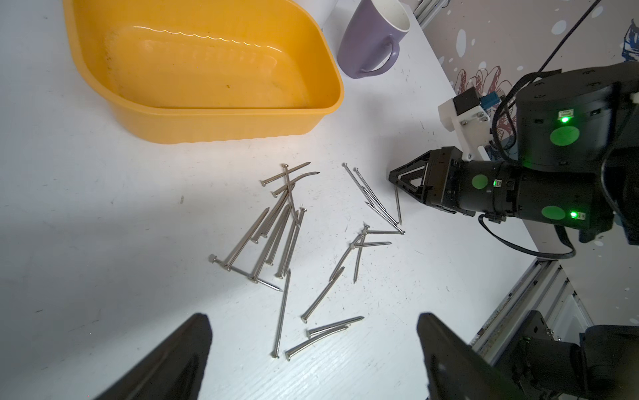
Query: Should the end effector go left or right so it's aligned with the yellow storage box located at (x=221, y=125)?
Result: In this image, the yellow storage box sits on the gripper's left.
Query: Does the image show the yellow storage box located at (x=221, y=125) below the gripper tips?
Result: No.
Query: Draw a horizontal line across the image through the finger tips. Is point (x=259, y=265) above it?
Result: Yes.
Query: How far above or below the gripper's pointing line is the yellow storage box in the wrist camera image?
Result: The TCP, moving up or down in the tool frame to center on the yellow storage box, needs to go 1.9 inches up.
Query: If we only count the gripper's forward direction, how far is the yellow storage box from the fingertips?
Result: Measured along the approach axis, the fingertips are short of the yellow storage box by 6.0 inches.
